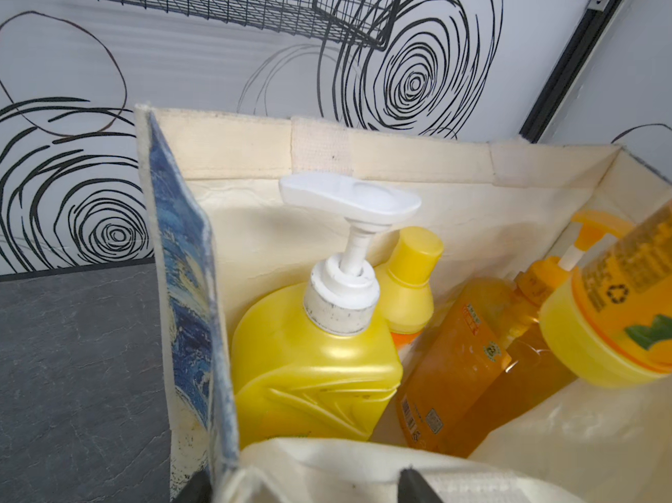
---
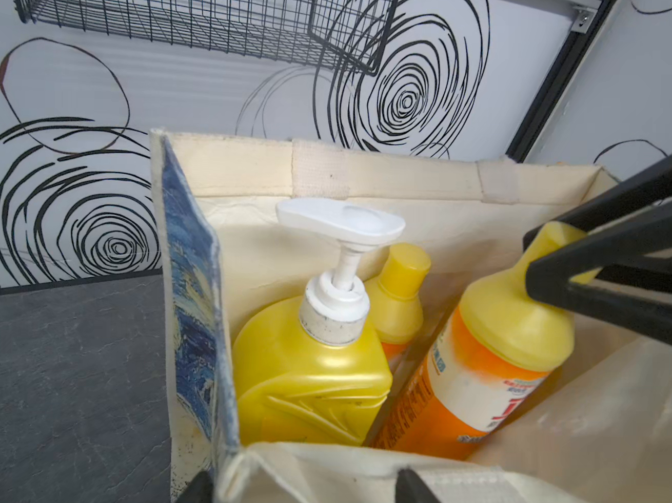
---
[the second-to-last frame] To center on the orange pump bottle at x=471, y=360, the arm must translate right.
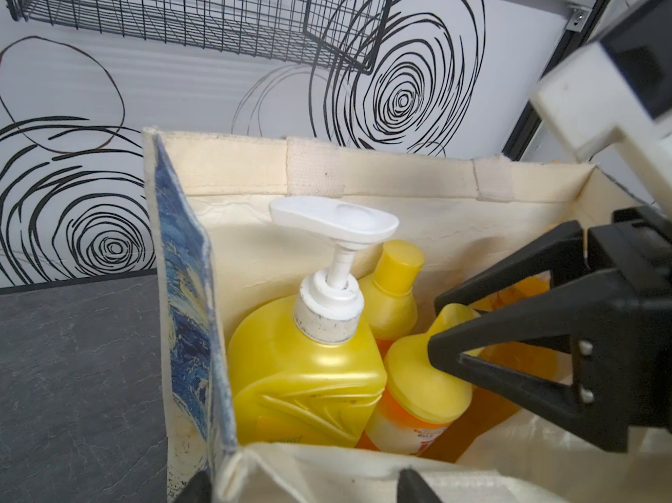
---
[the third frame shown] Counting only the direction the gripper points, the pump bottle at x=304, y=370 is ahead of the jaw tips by 7.8 cm.
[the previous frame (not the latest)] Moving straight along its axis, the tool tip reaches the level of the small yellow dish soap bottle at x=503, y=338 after 6.8 cm.
